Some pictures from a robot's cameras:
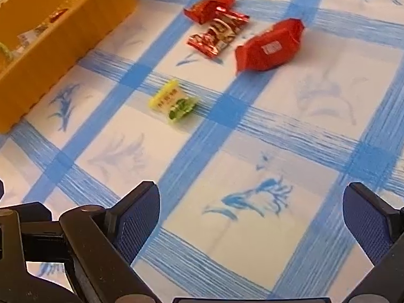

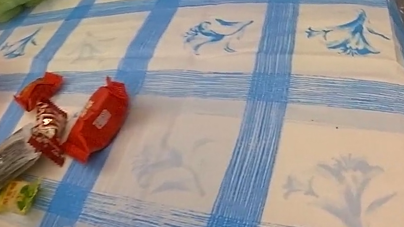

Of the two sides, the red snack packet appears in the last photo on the left.
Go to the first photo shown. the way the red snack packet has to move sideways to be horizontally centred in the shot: left.
